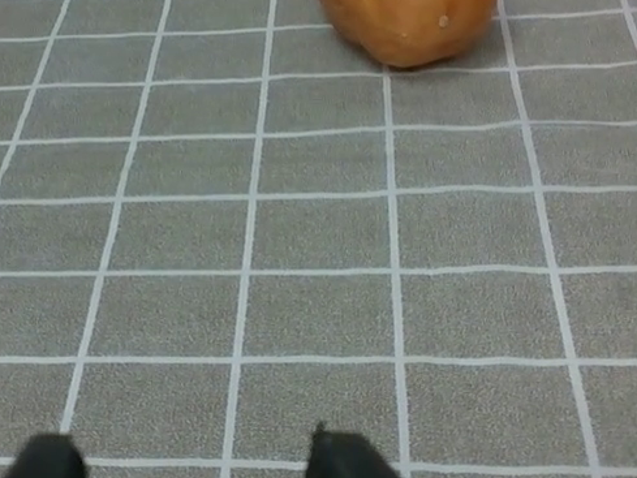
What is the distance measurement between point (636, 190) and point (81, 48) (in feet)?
0.57

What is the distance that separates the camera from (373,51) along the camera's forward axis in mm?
354

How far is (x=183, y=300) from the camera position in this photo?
292 mm

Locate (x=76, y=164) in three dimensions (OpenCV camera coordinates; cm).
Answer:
(-6.9, -2.1, 33.1)

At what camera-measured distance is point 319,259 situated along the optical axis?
0.992 feet

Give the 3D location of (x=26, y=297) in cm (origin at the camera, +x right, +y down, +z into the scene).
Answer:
(-7.4, 1.5, 29.3)

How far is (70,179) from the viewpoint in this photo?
0.33 meters

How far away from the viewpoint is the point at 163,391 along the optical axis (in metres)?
0.27

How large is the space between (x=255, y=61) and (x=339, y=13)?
0.03 metres

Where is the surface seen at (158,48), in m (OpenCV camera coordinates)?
(-0.051, -0.061, 0.373)

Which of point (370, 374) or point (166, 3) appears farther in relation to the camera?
point (166, 3)

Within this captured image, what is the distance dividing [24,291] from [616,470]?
0.478ft

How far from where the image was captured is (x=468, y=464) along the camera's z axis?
25.6cm

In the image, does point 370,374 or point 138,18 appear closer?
point 370,374

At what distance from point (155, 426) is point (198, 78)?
13.4 centimetres

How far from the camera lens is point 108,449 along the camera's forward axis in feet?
0.85

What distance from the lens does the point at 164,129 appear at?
343mm

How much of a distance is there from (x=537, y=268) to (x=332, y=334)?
2.15 inches

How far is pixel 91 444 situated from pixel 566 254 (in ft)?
0.42

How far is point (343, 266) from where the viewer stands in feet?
0.99
